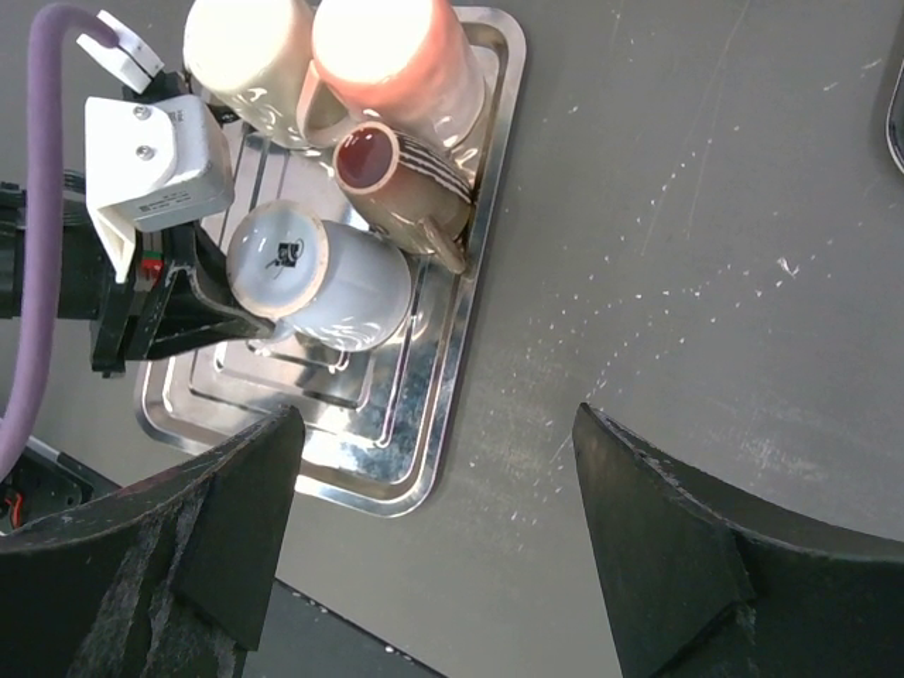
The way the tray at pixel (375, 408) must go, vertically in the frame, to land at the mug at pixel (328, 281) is up.
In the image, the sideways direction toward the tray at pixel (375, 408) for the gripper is left.
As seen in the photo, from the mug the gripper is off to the right.
